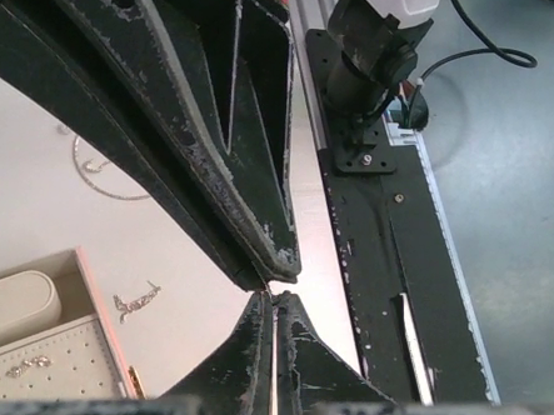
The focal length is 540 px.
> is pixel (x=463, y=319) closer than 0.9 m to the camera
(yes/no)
Yes.
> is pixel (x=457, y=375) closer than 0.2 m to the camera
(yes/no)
No.
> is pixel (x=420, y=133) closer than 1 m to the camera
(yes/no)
Yes.
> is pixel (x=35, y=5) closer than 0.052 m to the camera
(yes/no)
No.
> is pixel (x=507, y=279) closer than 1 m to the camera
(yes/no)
Yes.
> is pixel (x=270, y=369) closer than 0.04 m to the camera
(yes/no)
No.
